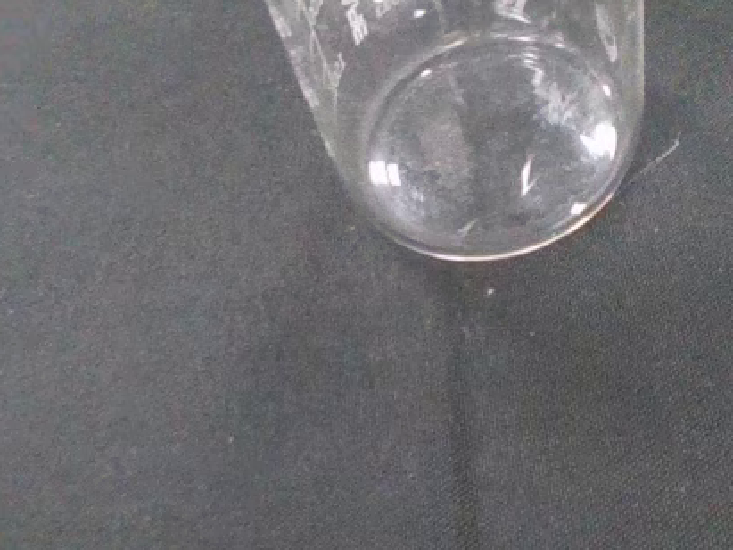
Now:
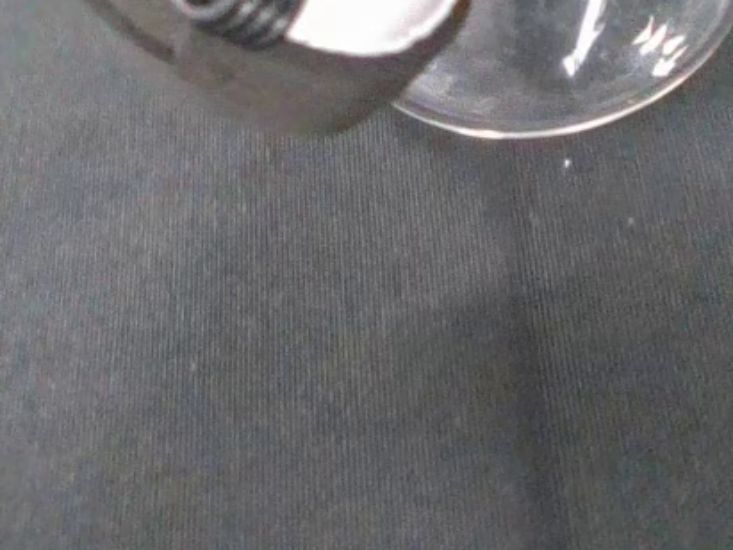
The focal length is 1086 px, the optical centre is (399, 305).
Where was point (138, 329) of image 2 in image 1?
[192, 413]
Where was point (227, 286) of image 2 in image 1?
[253, 382]
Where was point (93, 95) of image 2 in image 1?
[157, 240]
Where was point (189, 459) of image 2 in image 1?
[229, 505]
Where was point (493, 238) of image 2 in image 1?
[438, 346]
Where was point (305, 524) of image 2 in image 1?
[308, 548]
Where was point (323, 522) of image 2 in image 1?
[320, 547]
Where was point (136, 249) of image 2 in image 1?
[189, 355]
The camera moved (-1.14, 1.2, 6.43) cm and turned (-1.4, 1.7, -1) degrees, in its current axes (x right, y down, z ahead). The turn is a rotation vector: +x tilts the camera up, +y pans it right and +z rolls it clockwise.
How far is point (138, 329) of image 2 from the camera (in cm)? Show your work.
In image 1: (192, 413)
Lens distortion: small
Corrected for the turn = (192, 413) rotated by (1.4, -1.7, 1) degrees = (157, 383)
Disparity in y = 383 - 329 = 54 px
Pixels from centre = 383 - 305 = 78 px
Depth = (focal length * move down - pixels from centre * move ahead) / disparity = (1086 * 1.2 - 78 * 6.43) / 54 = (1303.2 - 501.54) / 54 = 801.66 / 54 = 14.8 cm
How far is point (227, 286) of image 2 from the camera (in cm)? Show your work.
In image 1: (253, 382)
Lens distortion: small
Corrected for the turn = (253, 382) rotated by (1.4, -1.7, 1) degrees = (219, 353)
Disparity in y = 353 - 286 = 67 px
Pixels from centre = 353 - 305 = 48 px
Depth = (focal length * move down - pixels from centre * move ahead) / disparity = (1086 * 1.2 - 48 * 6.43) / 67 = (1303.2 - 308.64) / 67 = 994.56 / 67 = 14.8 cm
